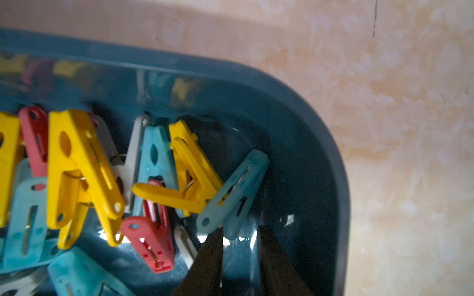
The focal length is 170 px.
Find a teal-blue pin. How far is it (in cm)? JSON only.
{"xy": [233, 195], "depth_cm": 9.7}
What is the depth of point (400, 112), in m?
0.139
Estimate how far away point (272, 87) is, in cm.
5.4
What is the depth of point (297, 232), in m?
0.087
